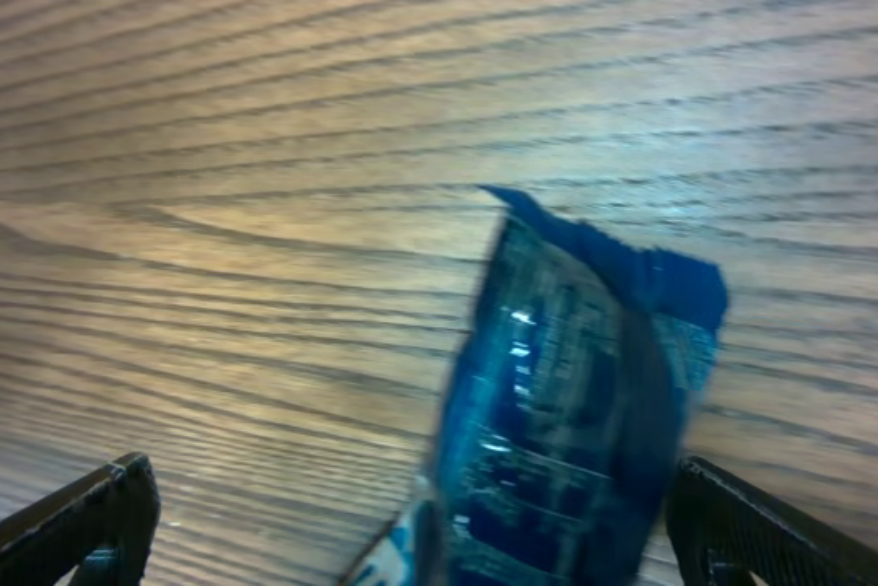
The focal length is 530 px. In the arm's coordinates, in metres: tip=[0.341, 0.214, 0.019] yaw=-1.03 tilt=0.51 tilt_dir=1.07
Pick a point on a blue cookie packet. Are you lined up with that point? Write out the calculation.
Blue cookie packet: pixel (586, 358)
Going straight down, the gripper lands at: (443, 442)
Gap right in the image ~ 0.030 m
Gap up in the image ~ 0.023 m
Image right, in the arm's axes = (cos(yaw), sin(yaw)) = (cos(-1.03), sin(-1.03)) = (0.515, -0.857)
Image up, in the arm's axes = (-sin(yaw), cos(yaw)) = (0.857, 0.515)
Move = gap right * image right + gap up * image up = 0.030 * (0.515, -0.857) + 0.023 * (0.857, 0.515) = (0.035, -0.014) m
Goal = tip + move = (0.341, 0.214) + (0.035, -0.014) = (0.376, 0.200) m
Distance to move = sqrt(0.035**2 + (-0.014)**2) = 0.038 m
Lined up (within 0.02 m)? 0.038 >= 0.02, so no
